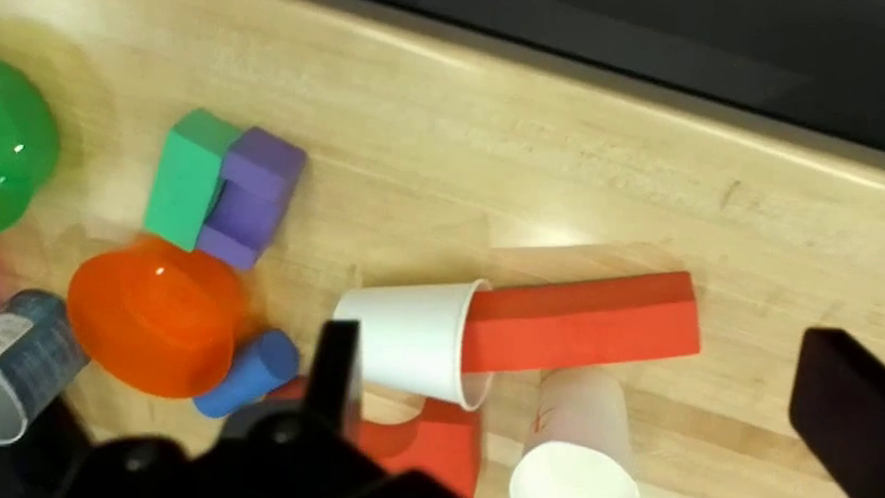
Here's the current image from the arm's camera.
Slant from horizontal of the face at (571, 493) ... 5 degrees
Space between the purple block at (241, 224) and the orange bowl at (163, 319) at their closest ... 0.02 meters
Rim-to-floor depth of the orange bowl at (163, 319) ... 0.04 meters
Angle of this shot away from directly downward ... 32 degrees
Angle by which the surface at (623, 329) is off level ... 6 degrees
